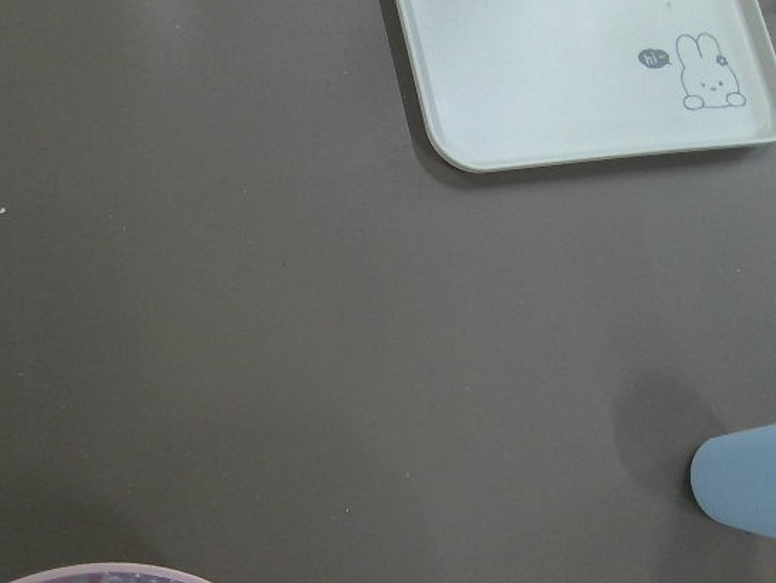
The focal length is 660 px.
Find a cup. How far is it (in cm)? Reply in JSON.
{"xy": [741, 478], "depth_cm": 39.7}
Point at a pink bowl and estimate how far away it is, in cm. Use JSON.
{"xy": [93, 569], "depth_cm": 28.0}
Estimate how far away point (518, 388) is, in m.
0.420
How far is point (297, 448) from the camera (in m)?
0.381
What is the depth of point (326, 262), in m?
0.406
